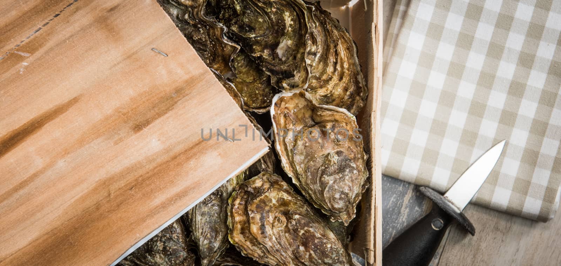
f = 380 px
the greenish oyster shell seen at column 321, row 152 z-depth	0.259 metres
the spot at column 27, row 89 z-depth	0.190 metres
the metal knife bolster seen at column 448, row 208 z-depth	0.296 metres
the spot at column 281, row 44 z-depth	0.254 metres
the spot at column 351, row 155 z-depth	0.253 metres
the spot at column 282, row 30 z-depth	0.251 metres
